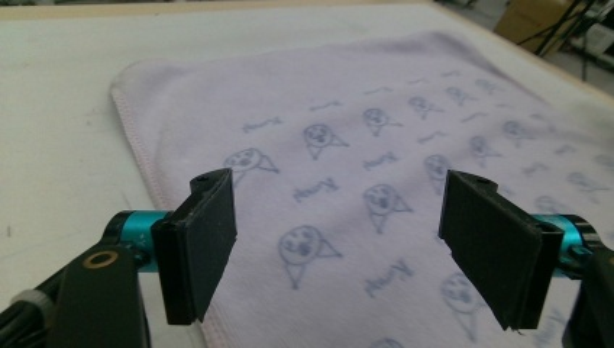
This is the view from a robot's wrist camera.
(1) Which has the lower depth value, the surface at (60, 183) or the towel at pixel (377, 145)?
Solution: The surface at (60, 183).
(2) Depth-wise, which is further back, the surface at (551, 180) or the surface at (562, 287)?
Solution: The surface at (551, 180).
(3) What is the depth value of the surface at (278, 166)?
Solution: About 7.3 in.
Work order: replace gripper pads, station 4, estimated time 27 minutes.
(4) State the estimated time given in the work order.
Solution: 27 minutes
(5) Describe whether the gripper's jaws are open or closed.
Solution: The gripper's jaws are open, with a wide gap between them.
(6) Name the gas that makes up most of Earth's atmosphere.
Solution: Nitrogen
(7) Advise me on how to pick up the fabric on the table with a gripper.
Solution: Pinch it gently at an edge or corner and lift slowly so it doesn't snag or bunch up.
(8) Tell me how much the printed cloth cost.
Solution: Can't tell from the photo.
